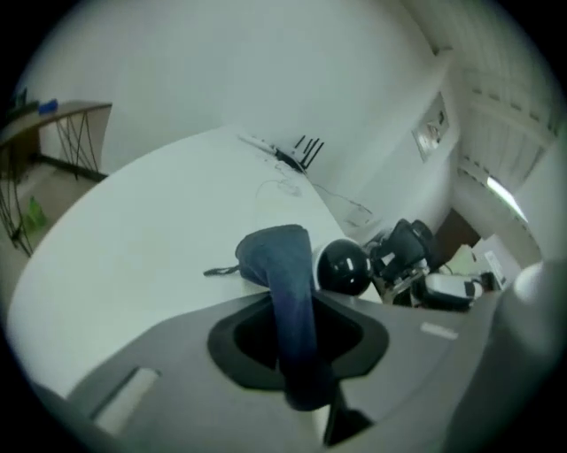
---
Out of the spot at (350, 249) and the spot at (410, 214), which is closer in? The spot at (350, 249).
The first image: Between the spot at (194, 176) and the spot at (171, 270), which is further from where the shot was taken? The spot at (194, 176).
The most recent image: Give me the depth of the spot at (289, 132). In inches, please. Approx. 31.9 in.
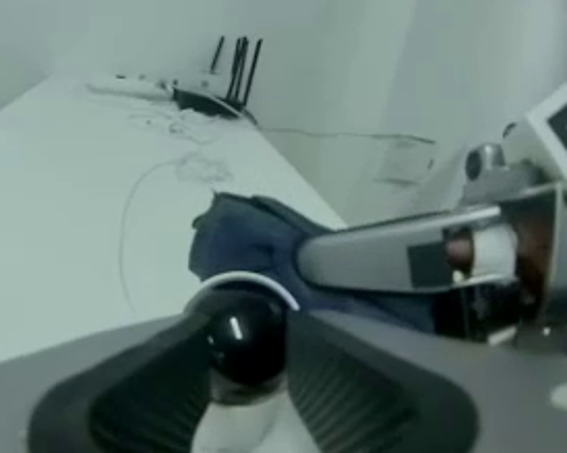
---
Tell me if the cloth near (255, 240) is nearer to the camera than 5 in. No.
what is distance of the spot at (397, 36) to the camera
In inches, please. Approx. 37.0 in.
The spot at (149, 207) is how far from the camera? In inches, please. Approx. 14.4 in.
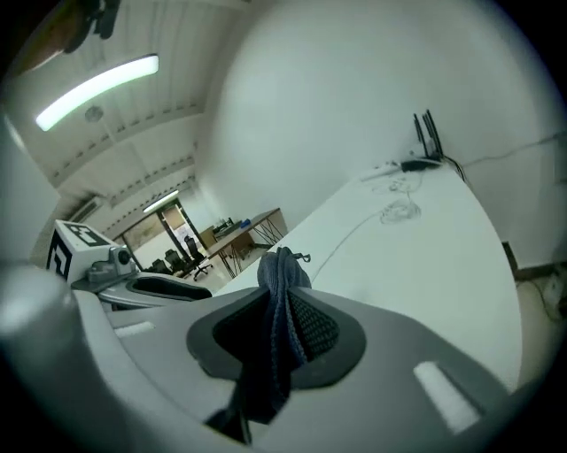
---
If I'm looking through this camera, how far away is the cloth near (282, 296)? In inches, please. Approx. 3.9 in.
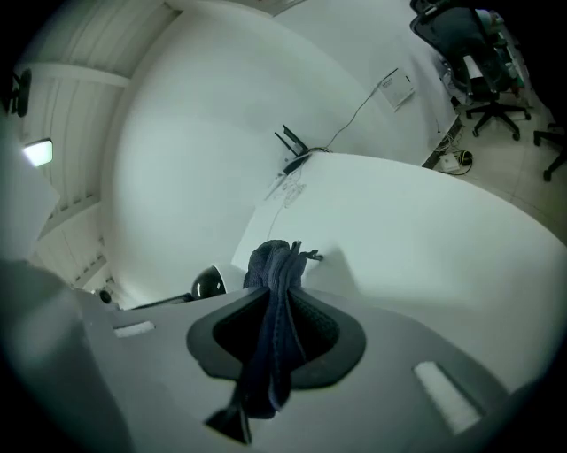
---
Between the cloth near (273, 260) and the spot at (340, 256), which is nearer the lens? The cloth near (273, 260).
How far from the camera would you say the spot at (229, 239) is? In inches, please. Approx. 50.0 in.
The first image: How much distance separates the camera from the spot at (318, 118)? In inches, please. Approx. 30.1 in.
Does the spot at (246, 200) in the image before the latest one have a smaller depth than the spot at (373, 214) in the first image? No.
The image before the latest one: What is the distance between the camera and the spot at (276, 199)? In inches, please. Approx. 62.5 in.
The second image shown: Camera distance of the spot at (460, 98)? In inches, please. Approx. 47.6 in.
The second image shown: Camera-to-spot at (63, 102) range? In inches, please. Approx. 22.3 in.
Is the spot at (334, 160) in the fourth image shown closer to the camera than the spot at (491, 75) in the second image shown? Yes.
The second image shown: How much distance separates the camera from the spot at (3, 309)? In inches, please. Approx. 7.4 in.
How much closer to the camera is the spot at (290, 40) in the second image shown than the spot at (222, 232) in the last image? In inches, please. 10.6 in.
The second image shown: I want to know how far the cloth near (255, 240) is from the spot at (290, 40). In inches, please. Approx. 40.9 in.
